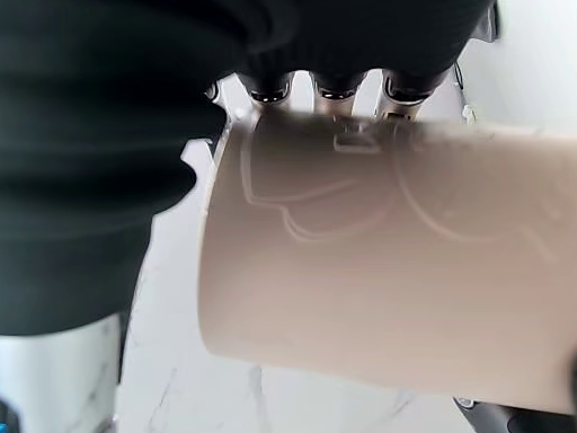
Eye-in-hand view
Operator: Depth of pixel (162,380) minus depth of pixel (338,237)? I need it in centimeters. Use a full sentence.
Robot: Compared with pixel (338,237), pixel (162,380) is farther from the lens by 61cm.
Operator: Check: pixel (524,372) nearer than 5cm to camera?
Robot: No.
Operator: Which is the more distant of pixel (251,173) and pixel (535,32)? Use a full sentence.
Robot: In this photo, of pixel (251,173) and pixel (535,32), the more distant one is pixel (535,32).
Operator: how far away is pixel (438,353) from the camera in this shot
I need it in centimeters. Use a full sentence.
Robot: Looking through the camera, pixel (438,353) is about 9cm away.
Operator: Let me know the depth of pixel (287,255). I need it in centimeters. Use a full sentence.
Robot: The picture puts pixel (287,255) at a depth of 9cm.
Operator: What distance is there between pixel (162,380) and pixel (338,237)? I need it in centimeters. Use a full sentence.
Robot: A string stretched from pixel (162,380) to pixel (338,237) would measure 74cm.
